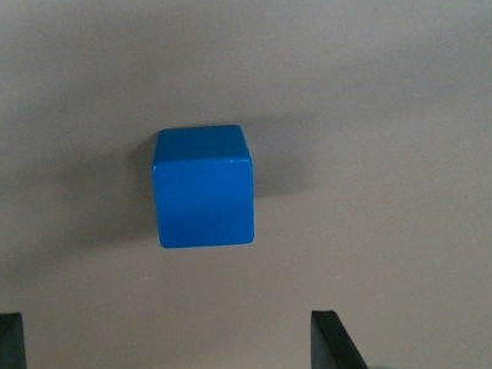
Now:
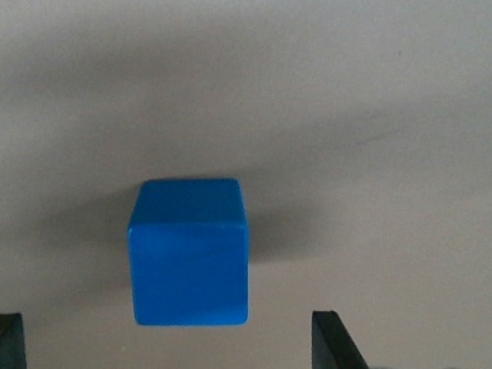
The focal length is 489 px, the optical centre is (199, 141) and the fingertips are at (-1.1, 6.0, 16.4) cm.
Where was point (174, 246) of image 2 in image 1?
[191, 179]
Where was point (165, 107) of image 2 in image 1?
[175, 65]
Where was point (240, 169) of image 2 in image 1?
[242, 116]
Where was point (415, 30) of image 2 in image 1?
out of view
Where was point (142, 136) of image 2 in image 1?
[156, 91]
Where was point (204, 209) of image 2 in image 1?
[214, 149]
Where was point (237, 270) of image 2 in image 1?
[244, 197]
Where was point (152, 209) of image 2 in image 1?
[171, 150]
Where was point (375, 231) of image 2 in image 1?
[360, 166]
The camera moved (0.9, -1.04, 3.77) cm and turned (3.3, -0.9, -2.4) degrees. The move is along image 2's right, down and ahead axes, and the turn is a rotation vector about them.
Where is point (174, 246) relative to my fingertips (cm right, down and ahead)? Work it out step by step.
Match in image 1: (191, 179)
Lens distortion: small
Without the rotation = (191, 179) rotated by (-3.3, 0.9, 2.4) degrees = (196, 207)
Disparity in y = 207 - 246 = -39 px
Pixels from centre = 207 - 141 = 66 px
Depth = (focal length * move down - pixels from centre * move ahead) / disparity = (489 * (-1.04) - 66 * 3.77) / (-39) = (-508.56 - 248.82) / (-39) = -757.38 / (-39) = 19.4 cm
Right of the camera = (x - centre x) * depth / focal length = (174 - 199) * 19.4 / 489 = -1.0 cm
Down from the camera = (y - centre y) * depth / focal length = (246 - 141) * 19.4 / 489 = 4.2 cm
Offset = (right, down, depth) - fingertips = (-1.0, 4.2, 19.4) - (-1.1, 6.0, 16.4) = (0.1, -1.8, 3.0) cm
Would the fingertips close on that exact spot? no
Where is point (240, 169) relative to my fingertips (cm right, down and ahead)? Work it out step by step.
Match in image 1: (242, 116)
Lens distortion: small
Without the rotation = (242, 116) rotated by (-3.3, 0.9, 2.4) degrees = (250, 146)
Disparity in y = 146 - 169 = -23 px
Pixels from centre = 146 - 141 = 5 px
Depth = (focal length * move down - pixels from centre * move ahead) / disparity = (489 * (-1.04) - 5 * 3.77) / (-23) = (-508.56 - 18.85) / (-23) = -527.41 / (-23) = 22.9 cm
Right of the camera = (x - centre x) * depth / focal length = (240 - 199) * 22.9 / 489 = 1.9 cm
Down from the camera = (y - centre y) * depth / focal length = (169 - 141) * 22.9 / 489 = 1.3 cm
Offset = (right, down, depth) - fingertips = (1.9, 1.3, 22.9) - (-1.1, 6.0, 16.4) = (3.0, -4.7, 6.5) cm
Would the fingertips close on that exact spot? no
